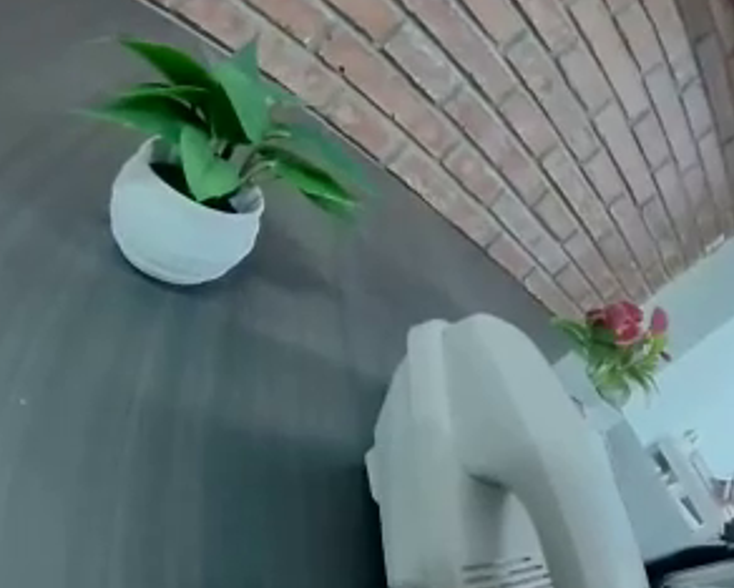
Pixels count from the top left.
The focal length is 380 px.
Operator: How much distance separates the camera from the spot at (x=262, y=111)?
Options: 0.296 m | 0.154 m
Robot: 0.154 m
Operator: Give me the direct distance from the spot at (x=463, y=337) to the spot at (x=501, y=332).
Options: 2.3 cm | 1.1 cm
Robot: 1.1 cm
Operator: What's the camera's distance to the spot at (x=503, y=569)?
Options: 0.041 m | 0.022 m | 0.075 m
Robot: 0.075 m
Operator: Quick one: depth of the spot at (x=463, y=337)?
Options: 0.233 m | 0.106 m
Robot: 0.106 m
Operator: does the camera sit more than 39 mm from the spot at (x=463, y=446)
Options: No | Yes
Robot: Yes
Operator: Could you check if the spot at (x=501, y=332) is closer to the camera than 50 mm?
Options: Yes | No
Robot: No
